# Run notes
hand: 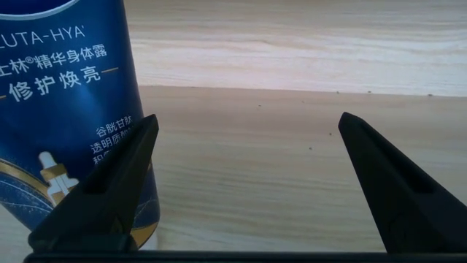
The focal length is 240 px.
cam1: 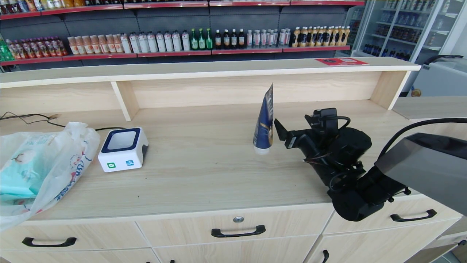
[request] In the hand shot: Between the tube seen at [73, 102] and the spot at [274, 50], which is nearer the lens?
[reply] tube seen at [73, 102]
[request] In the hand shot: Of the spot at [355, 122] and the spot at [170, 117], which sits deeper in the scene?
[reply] spot at [170, 117]
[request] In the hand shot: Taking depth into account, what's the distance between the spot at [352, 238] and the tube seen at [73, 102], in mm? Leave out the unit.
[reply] 202
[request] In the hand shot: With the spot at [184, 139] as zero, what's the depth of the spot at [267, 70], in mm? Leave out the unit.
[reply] 114
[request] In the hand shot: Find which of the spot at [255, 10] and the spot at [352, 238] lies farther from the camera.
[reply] spot at [255, 10]
